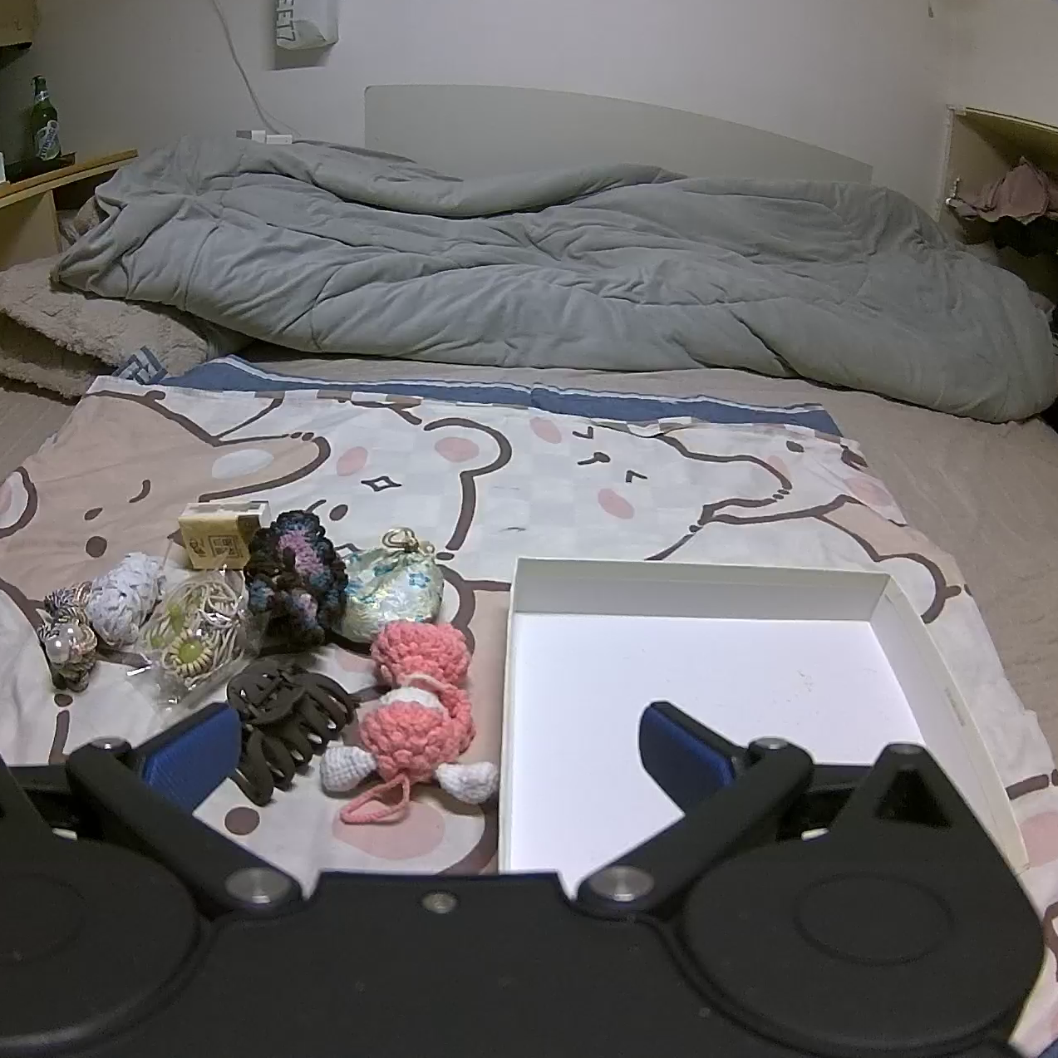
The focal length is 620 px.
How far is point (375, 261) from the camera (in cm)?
82.5
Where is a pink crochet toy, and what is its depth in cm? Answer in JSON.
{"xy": [420, 701], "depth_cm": 34.2}
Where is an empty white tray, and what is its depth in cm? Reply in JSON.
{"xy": [706, 585], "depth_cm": 42.8}
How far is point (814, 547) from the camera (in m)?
0.501
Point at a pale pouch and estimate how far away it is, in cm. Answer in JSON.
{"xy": [395, 597], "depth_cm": 41.7}
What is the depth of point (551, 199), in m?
1.015
